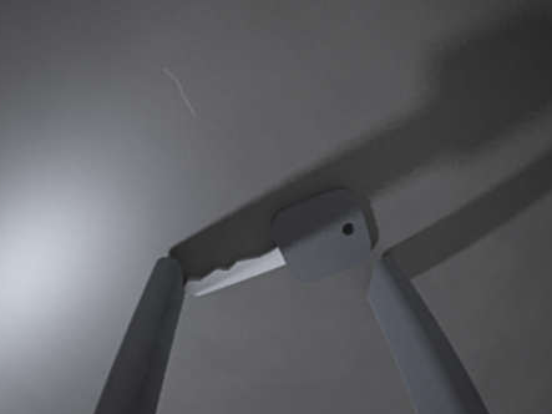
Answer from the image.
the key in-plane TCP correction	right: 0.6 cm, up: 1.4 cm
